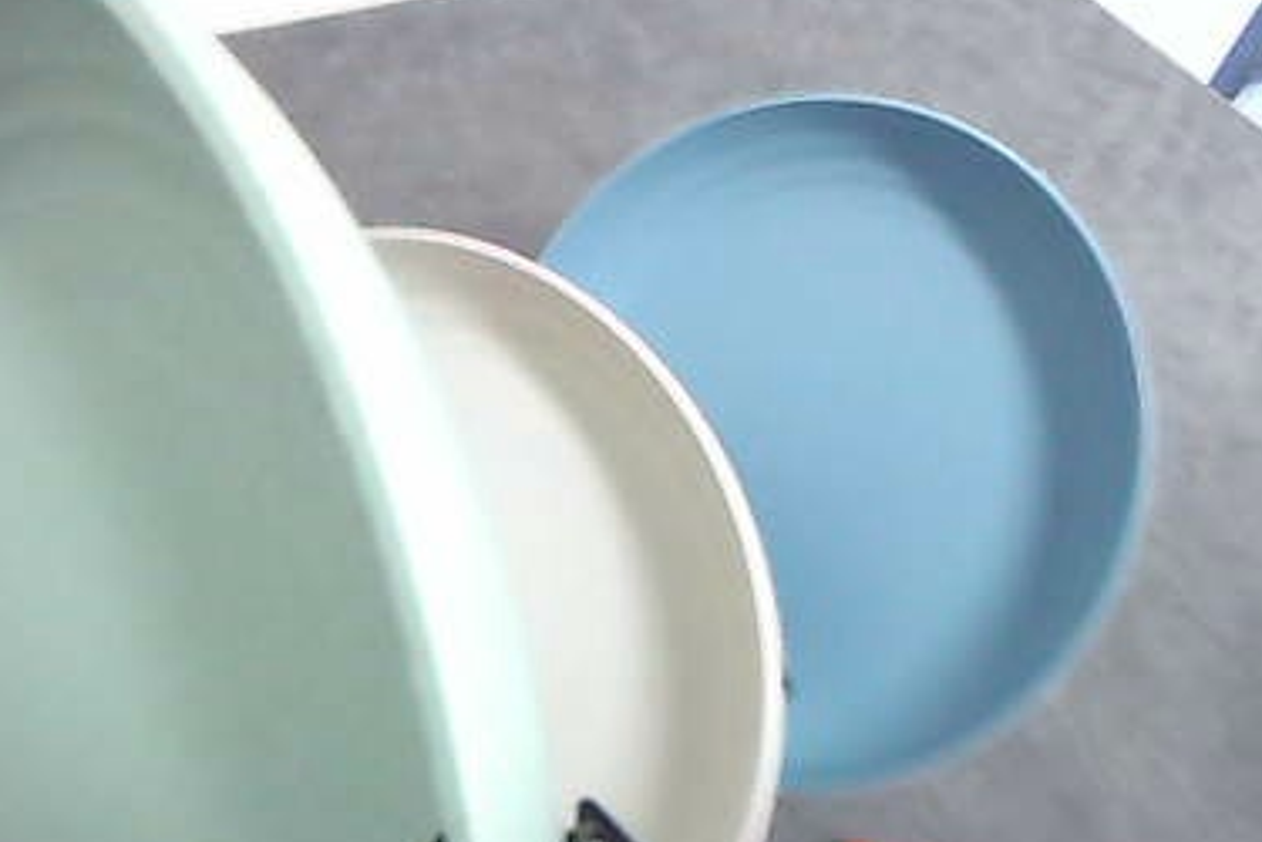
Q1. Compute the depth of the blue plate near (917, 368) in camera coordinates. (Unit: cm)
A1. 44.2 centimeters

